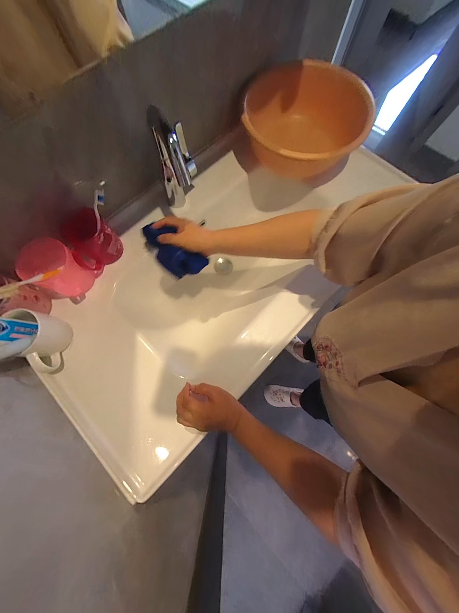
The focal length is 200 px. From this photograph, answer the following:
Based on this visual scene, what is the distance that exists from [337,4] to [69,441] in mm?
1094

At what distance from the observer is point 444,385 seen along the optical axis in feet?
0.62

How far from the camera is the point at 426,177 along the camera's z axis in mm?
1604

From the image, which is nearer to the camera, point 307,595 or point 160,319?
point 160,319

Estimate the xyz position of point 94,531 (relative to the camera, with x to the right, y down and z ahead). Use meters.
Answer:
(-0.188, 0.312, 0.282)

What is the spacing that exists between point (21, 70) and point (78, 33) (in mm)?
167

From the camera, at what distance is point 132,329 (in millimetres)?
521

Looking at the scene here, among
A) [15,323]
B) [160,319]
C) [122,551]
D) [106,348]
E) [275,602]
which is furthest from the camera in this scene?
[275,602]

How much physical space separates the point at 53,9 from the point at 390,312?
784 millimetres

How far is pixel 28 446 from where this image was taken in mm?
297

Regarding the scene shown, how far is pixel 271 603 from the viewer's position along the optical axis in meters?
0.89

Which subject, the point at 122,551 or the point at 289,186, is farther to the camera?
the point at 289,186

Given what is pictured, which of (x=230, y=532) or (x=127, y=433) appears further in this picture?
(x=230, y=532)

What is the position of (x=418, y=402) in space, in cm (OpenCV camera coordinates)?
(18.9, 9.6, 20.3)

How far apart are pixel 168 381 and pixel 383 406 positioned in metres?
0.37

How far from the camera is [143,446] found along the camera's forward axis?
1.357 feet

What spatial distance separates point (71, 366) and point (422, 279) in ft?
1.98

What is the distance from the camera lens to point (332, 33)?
581 mm

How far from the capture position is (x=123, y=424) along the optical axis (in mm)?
428

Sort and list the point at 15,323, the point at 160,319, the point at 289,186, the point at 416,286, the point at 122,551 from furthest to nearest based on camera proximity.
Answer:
the point at 289,186 → the point at 160,319 → the point at 15,323 → the point at 122,551 → the point at 416,286

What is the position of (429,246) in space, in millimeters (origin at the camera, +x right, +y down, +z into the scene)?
(209, -63, 212)

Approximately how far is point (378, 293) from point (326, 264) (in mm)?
116

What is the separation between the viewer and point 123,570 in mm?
283
